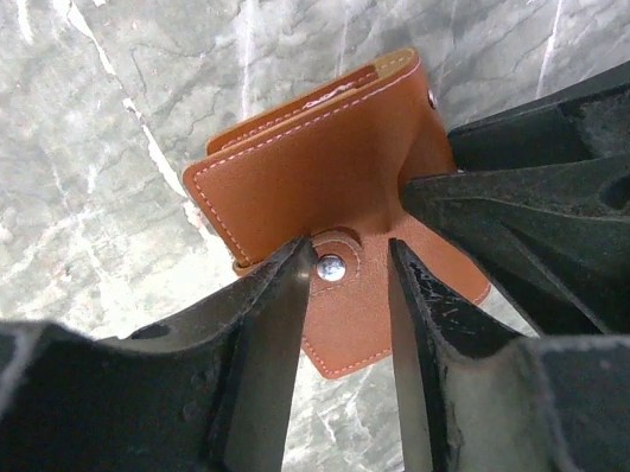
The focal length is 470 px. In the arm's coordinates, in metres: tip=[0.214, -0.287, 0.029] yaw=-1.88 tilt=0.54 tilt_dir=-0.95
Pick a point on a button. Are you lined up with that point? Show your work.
Button: pixel (331, 269)
Spot straight below the gripper: (366, 244)
Offset right in the picture ≈ -0.011 m
Offset up in the picture ≈ -0.007 m
Picture right, in the arm's axes = (cos(yaw), sin(yaw)) = (cos(-1.88), sin(-1.88)) = (-0.304, -0.953)
Picture up, in the arm's axes = (-sin(yaw), cos(yaw)) = (0.953, -0.304)
Move = offset right * picture right + offset up * picture up = -0.011 * (-0.304, -0.953) + (-0.007) * (0.953, -0.304) = (-0.003, 0.013) m
New position = tip + move = (0.214, -0.287) + (-0.003, 0.013) = (0.211, -0.274) m
Distance to move = sqrt((-0.003)^2 + 0.013^2) = 0.013 m
Lined up (within 0.02 m)? 0.013 < 0.02, so yes
